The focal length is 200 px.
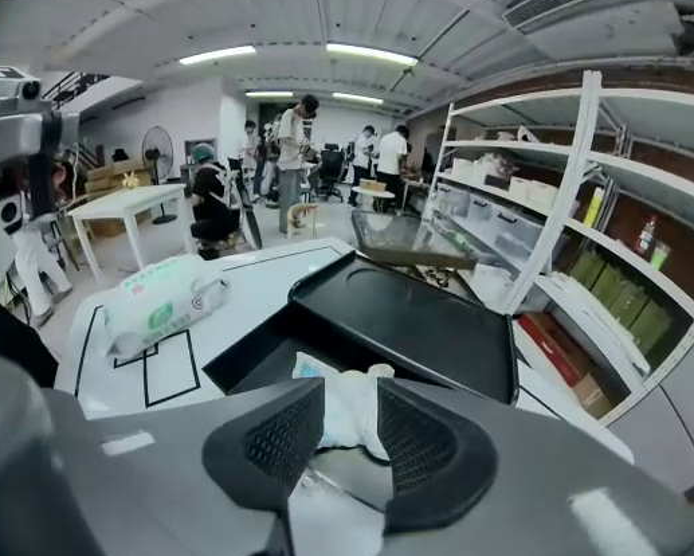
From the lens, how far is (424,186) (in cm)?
361.9

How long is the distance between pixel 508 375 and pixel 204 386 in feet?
1.04

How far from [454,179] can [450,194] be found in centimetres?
28.1

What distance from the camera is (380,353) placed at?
0.18m

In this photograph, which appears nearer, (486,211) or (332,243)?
(332,243)

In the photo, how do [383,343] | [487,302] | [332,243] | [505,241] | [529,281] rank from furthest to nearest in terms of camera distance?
[487,302] → [505,241] → [529,281] → [332,243] → [383,343]

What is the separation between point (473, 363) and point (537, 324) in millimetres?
1626

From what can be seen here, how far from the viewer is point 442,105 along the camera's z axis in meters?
3.23

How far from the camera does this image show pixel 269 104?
15.758 feet

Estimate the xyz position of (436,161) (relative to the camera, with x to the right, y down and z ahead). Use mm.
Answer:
(1611, -2088, 3166)

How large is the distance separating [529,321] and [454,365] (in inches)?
64.32

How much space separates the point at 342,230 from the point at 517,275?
2.27 metres

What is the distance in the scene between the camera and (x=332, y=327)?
198 mm

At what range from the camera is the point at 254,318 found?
0.28m

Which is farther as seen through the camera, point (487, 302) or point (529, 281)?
point (487, 302)

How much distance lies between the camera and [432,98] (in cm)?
359.7

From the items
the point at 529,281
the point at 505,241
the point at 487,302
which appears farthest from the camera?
the point at 487,302

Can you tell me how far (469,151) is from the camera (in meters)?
2.25

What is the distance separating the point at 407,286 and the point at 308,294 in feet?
0.43

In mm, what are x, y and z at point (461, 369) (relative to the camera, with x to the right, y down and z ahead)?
(104, 85, 163)

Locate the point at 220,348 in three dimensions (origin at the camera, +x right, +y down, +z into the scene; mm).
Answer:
(-161, 90, 228)

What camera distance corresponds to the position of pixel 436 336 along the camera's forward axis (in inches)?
7.70

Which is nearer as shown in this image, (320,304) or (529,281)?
(320,304)
